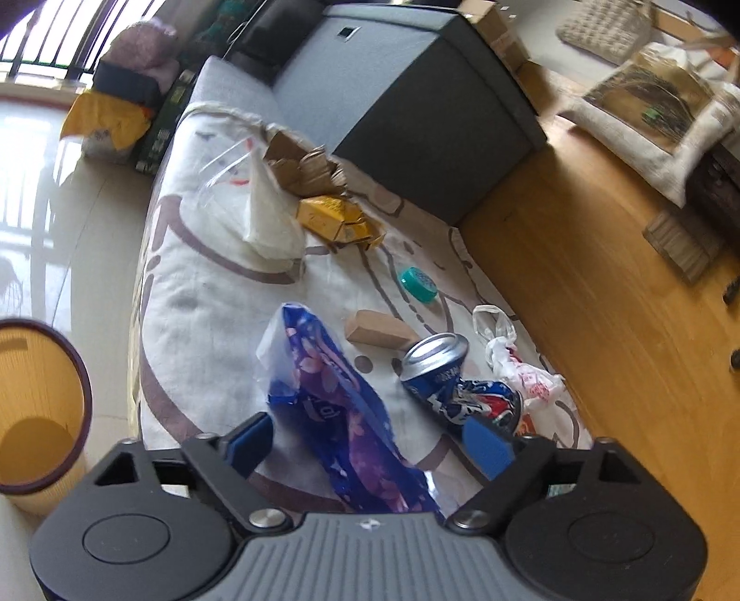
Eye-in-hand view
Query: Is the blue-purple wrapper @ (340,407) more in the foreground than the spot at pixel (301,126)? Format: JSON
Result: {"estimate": true}
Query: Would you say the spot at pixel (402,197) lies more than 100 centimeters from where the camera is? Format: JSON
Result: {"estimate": false}
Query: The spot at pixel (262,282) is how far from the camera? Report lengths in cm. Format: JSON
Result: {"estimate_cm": 22.9}
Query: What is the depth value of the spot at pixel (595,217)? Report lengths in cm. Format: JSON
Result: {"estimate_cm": 52.9}
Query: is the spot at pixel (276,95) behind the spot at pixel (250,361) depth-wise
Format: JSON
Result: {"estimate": true}
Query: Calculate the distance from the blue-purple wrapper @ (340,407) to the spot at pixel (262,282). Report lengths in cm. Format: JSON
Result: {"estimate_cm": 12.3}
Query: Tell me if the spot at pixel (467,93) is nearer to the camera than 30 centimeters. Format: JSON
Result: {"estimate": false}
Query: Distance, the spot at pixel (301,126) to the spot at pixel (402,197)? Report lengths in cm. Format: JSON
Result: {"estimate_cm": 26.0}
